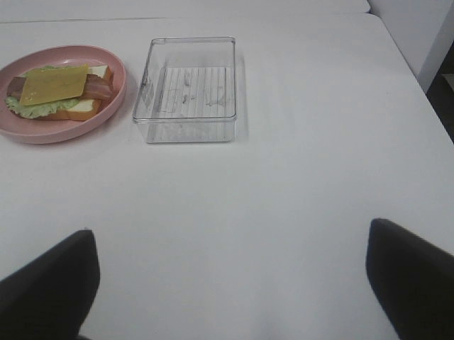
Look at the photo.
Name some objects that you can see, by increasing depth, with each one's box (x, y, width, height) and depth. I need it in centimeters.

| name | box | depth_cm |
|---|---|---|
| green lettuce leaf | [5, 96, 74, 23] | 48.3 |
| bread slice | [35, 65, 77, 56] | 48.9 |
| pink plate | [0, 45, 126, 99] | 49.2 |
| yellow cheese slice | [20, 64, 69, 42] | 50.8 |
| bacon slice | [6, 74, 107, 26] | 51.1 |
| clear plastic basket | [133, 37, 103, 106] | 54.3 |

